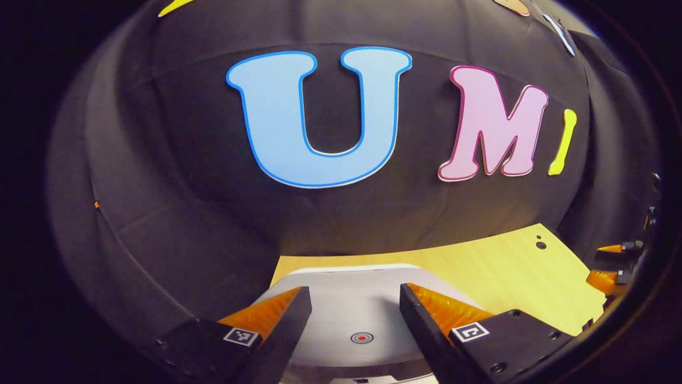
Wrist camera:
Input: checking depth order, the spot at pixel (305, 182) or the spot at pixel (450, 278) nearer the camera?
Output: spot at pixel (305, 182)
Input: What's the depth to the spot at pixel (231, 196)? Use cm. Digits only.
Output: 47
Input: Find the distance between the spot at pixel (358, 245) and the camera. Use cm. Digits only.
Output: 61
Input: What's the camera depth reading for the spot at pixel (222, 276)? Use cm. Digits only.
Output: 58
